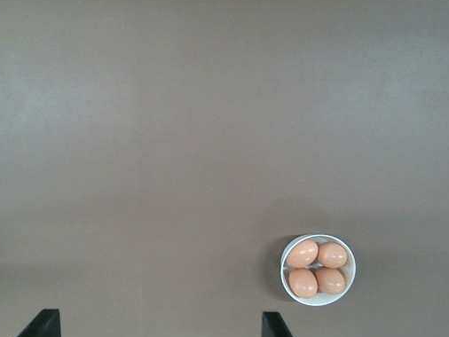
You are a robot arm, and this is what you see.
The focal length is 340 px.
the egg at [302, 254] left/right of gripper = right
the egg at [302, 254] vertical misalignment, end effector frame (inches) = down 3
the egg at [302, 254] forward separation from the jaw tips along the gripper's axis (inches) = 14
